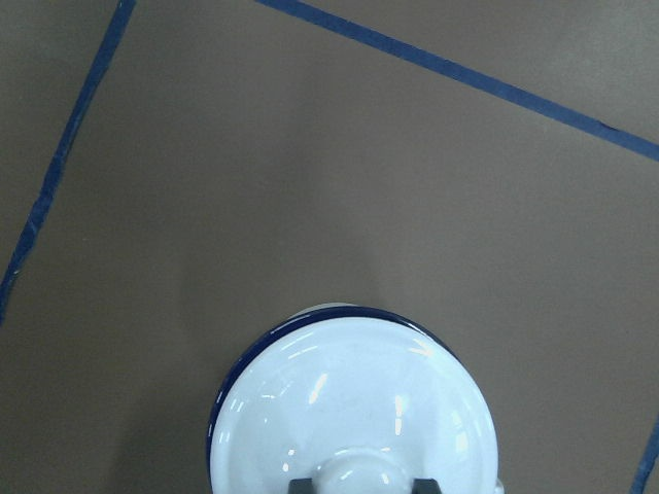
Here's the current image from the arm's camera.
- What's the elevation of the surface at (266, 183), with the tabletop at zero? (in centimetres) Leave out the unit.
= 0.0
